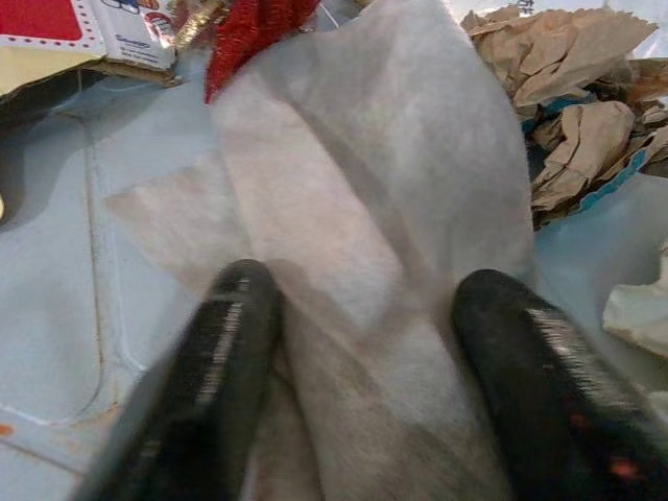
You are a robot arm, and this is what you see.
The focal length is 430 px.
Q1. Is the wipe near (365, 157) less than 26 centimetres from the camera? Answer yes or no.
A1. Yes.

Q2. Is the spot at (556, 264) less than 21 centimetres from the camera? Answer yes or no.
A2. Yes.

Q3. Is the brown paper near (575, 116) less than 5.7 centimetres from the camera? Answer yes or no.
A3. No.

